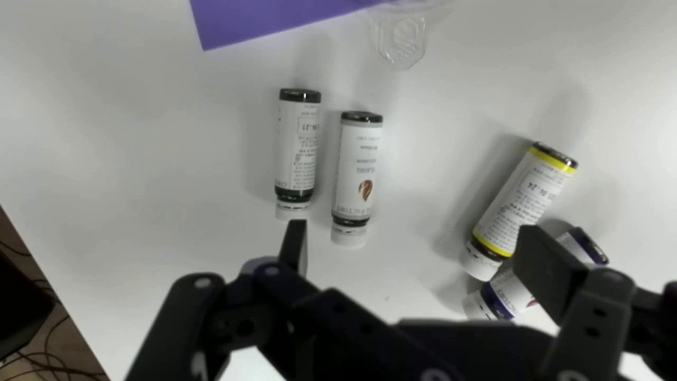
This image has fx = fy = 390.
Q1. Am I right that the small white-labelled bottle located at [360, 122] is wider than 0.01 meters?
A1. yes

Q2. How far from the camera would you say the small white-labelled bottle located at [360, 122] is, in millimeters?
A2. approx. 214 millimeters

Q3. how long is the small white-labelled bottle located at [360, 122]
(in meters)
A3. approx. 0.081 meters

